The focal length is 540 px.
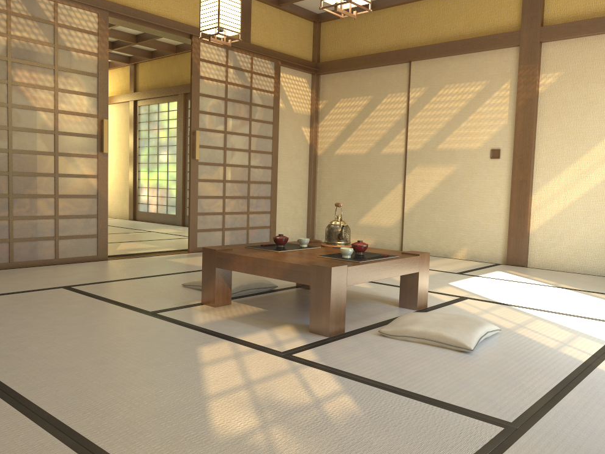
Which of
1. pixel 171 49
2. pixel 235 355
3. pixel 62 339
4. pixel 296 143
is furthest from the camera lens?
pixel 171 49

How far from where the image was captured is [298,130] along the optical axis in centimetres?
709

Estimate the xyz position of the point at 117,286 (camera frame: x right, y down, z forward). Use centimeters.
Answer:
(-129, 42, 380)

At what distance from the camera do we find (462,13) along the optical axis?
5886mm

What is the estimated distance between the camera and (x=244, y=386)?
1.99m

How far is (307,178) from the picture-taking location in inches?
288

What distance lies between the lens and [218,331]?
108 inches

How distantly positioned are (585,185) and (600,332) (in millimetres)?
2625

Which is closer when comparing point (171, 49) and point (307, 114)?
point (307, 114)

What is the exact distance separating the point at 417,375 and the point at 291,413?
25.0 inches

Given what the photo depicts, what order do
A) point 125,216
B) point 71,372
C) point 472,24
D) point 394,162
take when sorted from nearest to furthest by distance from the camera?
point 71,372
point 472,24
point 394,162
point 125,216

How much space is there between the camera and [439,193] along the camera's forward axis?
20.2 feet

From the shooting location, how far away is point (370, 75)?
22.1 feet

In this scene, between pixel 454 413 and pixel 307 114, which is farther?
pixel 307 114

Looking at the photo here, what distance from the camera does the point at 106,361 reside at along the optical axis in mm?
2225

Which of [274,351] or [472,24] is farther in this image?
[472,24]

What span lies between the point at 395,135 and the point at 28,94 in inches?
155

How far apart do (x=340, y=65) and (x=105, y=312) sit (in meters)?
4.88

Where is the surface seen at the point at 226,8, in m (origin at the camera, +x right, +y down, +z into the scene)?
(-0.55, -1.58, 3.95)

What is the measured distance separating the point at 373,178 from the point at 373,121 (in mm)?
710

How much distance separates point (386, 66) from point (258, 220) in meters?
2.42

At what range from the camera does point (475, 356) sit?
2.44 metres

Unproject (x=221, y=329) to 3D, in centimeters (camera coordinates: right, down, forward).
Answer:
(-41, 52, 277)
